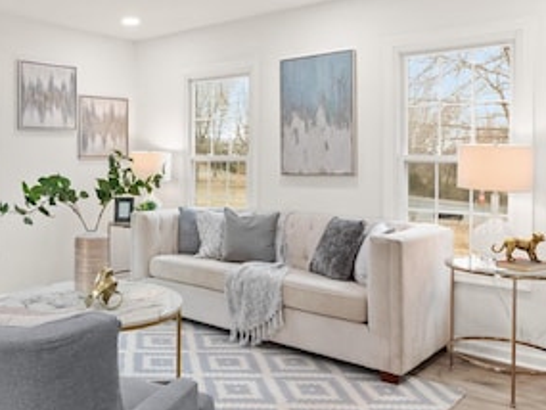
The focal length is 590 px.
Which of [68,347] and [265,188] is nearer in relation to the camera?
[68,347]

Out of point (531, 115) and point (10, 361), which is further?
point (531, 115)

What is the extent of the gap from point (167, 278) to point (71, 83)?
2.13 meters

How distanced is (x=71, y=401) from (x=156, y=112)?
481 cm

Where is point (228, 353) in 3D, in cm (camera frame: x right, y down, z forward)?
(-31, 96, 392)

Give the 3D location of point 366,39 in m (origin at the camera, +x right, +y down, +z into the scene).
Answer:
(0.68, -1.26, 4.51)

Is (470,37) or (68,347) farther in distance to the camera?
(470,37)

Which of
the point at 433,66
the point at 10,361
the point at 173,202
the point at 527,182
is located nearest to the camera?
the point at 10,361

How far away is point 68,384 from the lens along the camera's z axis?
1251 mm

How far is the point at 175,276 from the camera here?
4.51 m

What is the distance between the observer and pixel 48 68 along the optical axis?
5030mm

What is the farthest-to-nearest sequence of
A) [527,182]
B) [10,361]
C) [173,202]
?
[173,202] > [527,182] > [10,361]

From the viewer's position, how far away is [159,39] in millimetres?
5755

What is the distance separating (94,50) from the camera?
18.0 ft

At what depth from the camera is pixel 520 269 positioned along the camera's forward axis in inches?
138

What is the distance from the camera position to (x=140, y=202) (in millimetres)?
5691

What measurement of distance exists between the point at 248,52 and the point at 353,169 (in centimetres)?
144

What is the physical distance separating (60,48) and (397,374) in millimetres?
3923

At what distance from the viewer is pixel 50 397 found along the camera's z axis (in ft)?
4.08

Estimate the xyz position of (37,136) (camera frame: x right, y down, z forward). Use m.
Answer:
(-2.14, -0.61, 5.01)

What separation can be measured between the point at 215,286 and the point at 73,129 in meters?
2.23

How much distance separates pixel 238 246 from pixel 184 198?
139cm

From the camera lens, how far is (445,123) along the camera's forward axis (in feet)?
14.2
